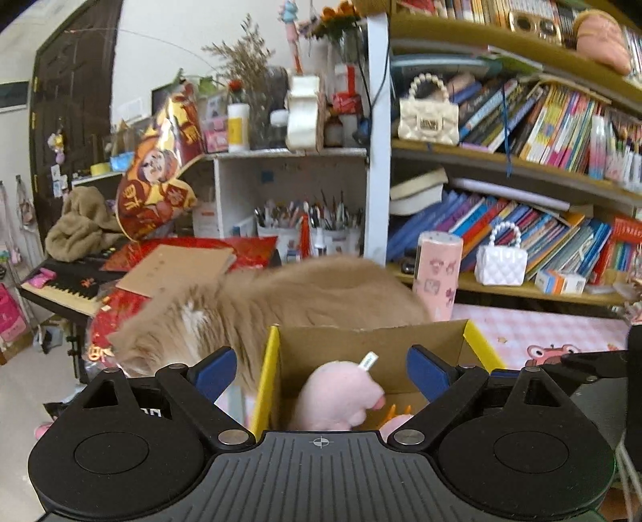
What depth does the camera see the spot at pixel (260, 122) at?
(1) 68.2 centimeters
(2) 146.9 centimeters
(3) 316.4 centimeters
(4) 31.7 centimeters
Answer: 1
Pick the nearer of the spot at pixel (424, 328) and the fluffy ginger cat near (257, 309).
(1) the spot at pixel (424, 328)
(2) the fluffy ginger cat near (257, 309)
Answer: 1
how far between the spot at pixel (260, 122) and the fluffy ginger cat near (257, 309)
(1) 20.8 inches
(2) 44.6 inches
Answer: 1
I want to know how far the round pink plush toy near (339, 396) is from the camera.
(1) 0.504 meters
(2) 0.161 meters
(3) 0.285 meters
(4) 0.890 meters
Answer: 3
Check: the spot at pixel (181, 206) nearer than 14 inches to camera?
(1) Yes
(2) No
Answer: 2
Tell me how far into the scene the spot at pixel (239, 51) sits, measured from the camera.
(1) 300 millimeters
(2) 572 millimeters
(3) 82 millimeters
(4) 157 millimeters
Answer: 2
